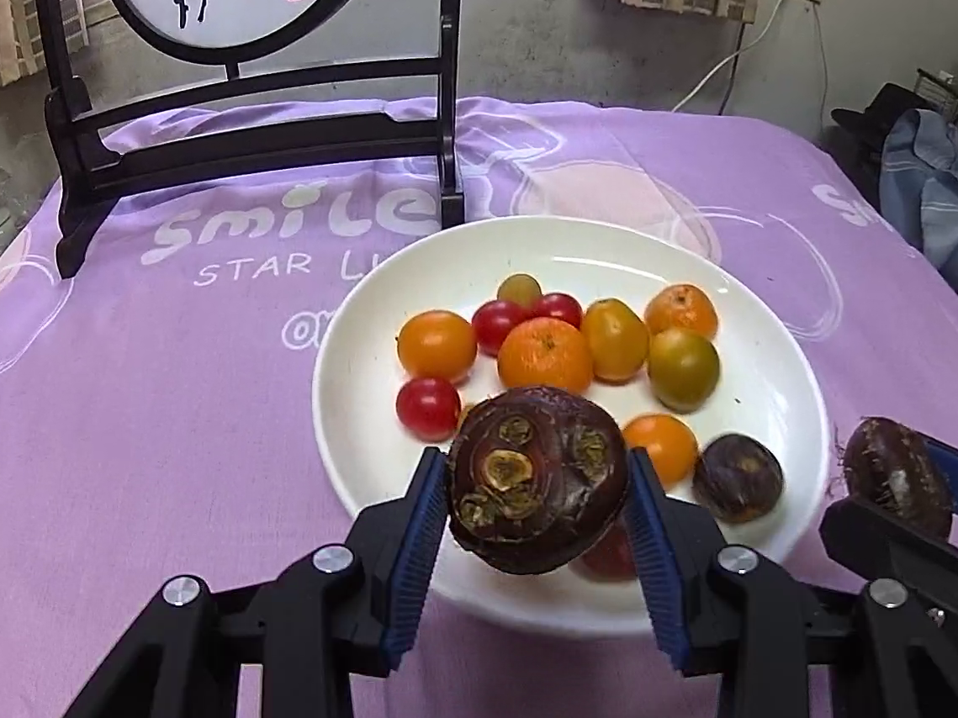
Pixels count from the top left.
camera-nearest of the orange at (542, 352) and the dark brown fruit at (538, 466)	dark brown fruit
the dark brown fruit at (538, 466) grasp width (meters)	0.038
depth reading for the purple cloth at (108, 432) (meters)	0.211
